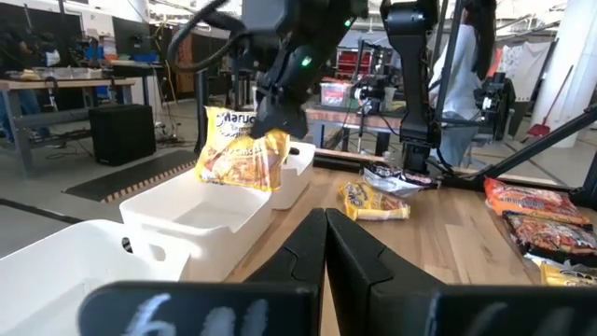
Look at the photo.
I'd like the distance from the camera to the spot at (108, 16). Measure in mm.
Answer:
Roughly 3936 millimeters.
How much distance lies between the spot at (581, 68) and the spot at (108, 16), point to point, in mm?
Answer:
Roughly 6505 millimeters.
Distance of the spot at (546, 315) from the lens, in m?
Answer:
Roughly 0.036 meters.
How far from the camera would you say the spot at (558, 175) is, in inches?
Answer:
Roughly 125.9 inches.
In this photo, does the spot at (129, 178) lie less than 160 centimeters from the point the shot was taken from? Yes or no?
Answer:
No.
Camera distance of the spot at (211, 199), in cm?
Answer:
Roughly 51.4 centimeters.
